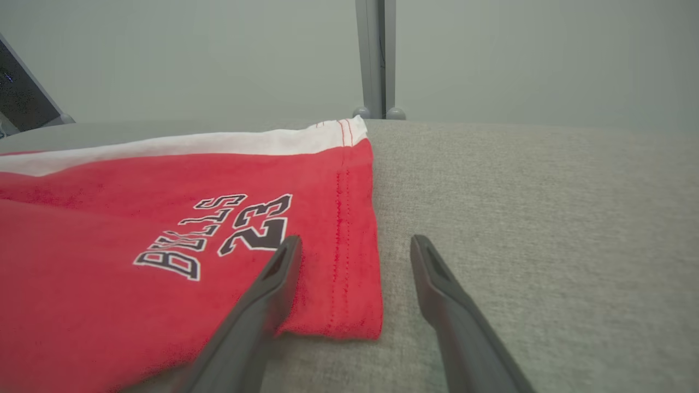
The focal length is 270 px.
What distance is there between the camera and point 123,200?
0.150 metres

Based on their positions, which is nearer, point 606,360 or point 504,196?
point 606,360

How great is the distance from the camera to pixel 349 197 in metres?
0.133

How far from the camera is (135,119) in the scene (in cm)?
77.7

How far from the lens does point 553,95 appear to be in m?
0.451

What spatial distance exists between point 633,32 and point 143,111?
1.067 metres

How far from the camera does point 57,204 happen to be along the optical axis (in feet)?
0.480

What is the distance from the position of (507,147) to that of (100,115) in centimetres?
110.1

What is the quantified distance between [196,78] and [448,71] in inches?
22.21

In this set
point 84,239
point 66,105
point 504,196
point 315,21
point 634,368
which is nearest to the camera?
point 634,368

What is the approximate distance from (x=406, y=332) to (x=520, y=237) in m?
0.073

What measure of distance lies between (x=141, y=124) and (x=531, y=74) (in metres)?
0.591

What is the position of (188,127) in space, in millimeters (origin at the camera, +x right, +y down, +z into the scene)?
(-170, -97, 290)

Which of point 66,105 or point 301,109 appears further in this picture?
point 66,105

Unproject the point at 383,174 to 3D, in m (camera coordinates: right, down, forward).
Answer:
(0.024, -0.027, 0.172)

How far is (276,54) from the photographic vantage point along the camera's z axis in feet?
1.782

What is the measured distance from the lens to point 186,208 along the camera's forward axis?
5.69 inches

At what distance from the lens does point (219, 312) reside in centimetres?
9.4

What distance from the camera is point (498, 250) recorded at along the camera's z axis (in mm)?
119

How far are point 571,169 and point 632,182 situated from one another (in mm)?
32

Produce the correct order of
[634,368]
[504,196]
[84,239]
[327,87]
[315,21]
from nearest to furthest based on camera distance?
[634,368] < [84,239] < [504,196] < [315,21] < [327,87]

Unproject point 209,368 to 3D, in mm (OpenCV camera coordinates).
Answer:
(-29, 32, 56)
